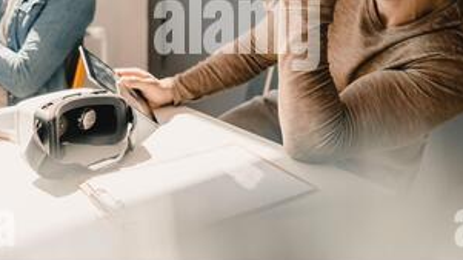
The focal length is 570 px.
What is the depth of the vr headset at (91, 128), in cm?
102.9
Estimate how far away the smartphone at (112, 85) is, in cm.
131.3
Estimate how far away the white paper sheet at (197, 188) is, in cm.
94.8
